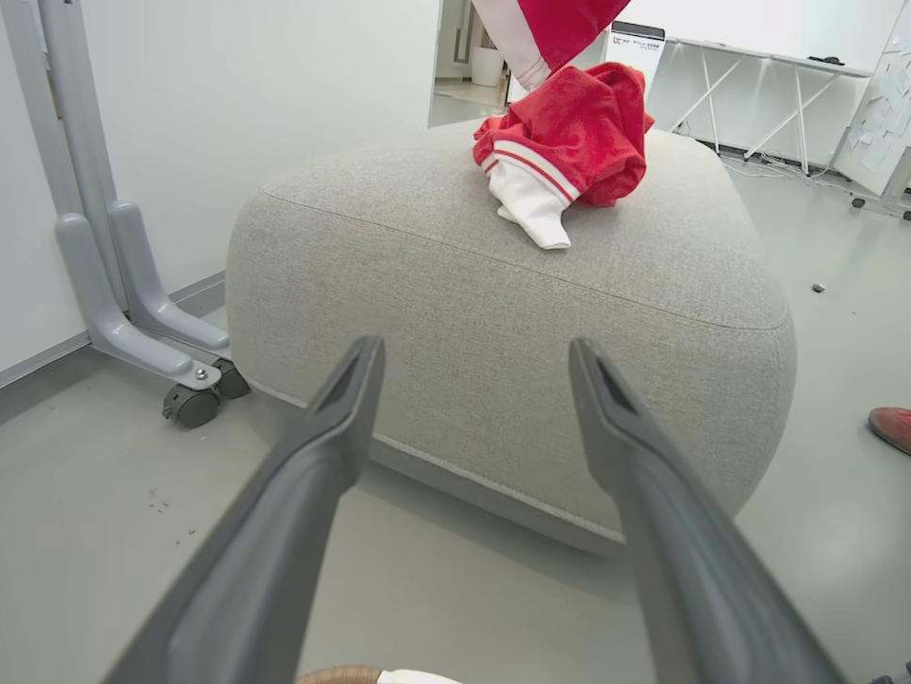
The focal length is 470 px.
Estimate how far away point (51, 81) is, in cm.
48.8
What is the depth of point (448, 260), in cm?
38.6
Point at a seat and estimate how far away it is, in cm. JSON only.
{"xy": [519, 313], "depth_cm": 36.8}
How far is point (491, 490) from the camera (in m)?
0.46
